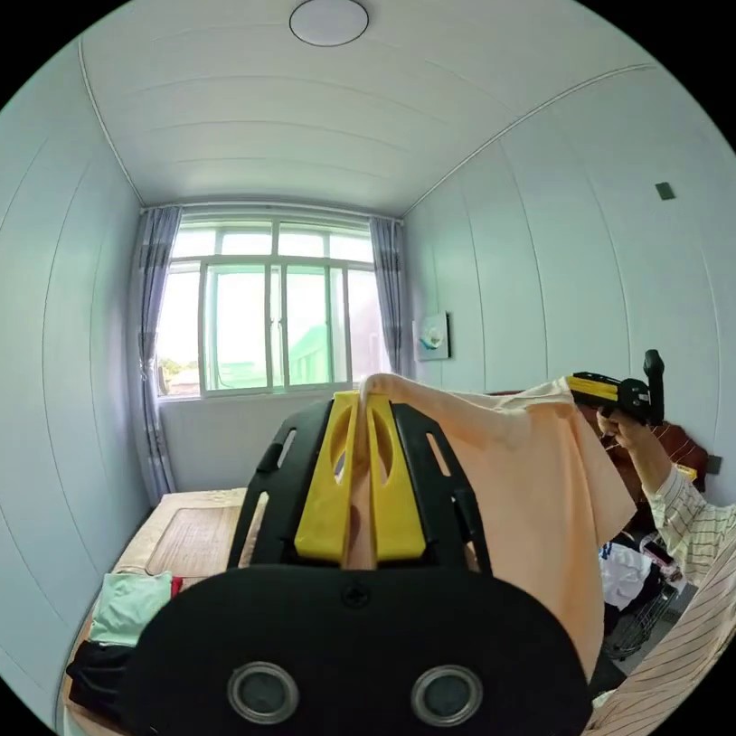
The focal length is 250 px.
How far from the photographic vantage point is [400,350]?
3.355 metres

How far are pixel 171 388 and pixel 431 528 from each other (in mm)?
3214

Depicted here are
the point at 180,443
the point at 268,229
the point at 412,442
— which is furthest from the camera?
the point at 268,229

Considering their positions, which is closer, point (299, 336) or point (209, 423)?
point (209, 423)

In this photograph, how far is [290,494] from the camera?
0.225ft

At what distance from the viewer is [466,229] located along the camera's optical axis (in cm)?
242.1

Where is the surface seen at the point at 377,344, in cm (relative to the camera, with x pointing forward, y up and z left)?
(344.6, 32.6, -13.0)

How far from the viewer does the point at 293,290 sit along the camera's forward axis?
3025 millimetres

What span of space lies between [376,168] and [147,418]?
12.359ft

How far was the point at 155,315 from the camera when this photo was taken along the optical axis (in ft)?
7.113

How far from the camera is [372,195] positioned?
9.858ft

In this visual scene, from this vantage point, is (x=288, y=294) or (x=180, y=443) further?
(x=288, y=294)

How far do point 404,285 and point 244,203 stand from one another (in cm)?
236.2

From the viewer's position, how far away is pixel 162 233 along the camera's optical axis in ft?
7.122

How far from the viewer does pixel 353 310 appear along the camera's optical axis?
3.318 m

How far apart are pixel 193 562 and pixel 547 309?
2.867 meters

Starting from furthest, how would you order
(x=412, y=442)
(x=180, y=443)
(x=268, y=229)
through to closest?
(x=268, y=229)
(x=180, y=443)
(x=412, y=442)

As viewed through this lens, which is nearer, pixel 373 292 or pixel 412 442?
pixel 412 442

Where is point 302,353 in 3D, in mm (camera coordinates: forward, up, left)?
(3040, 180, 792)

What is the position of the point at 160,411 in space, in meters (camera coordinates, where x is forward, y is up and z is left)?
(2.231, -0.423, 2.304)

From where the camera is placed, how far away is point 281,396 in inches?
110.96

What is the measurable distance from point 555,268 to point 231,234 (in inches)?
135.67

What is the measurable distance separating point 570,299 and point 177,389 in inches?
149.71
